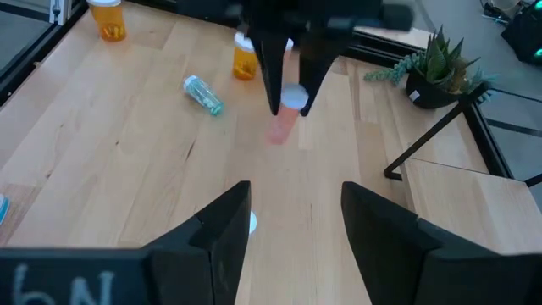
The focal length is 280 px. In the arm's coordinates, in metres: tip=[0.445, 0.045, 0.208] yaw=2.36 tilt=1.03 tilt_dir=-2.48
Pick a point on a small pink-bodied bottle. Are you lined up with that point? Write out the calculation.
Small pink-bodied bottle: pixel (294, 96)
Going straight down, the gripper lands at: (238, 296)
Gap right in the picture ~ 0.021 m
Gap up in the picture ~ 0.125 m
Picture right, in the arm's axes = (cos(yaw), sin(yaw)) = (cos(2.36), sin(2.36)) = (-0.710, 0.704)
Picture up, in the arm's axes = (-sin(yaw), cos(yaw)) = (-0.704, -0.710)
Move = gap right * picture right + gap up * picture up = 0.021 * (-0.710, 0.704) + 0.125 * (-0.704, -0.710) = (-0.103, -0.074) m
New position = tip + move = (0.445, 0.045) + (-0.103, -0.074) = (0.342, -0.029) m
Distance to move = sqrt((-0.103)**2 + (-0.074)**2) = 0.127 m
Lined up (within 0.02 m)? 0.127 >= 0.02, so no
